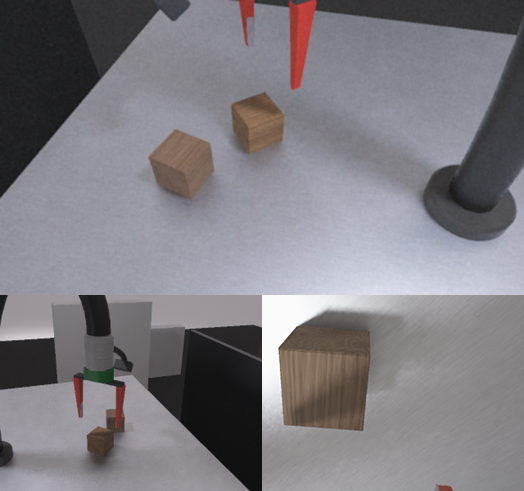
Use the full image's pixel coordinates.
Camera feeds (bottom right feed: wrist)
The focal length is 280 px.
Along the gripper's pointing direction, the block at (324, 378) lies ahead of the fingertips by 4.5 cm.
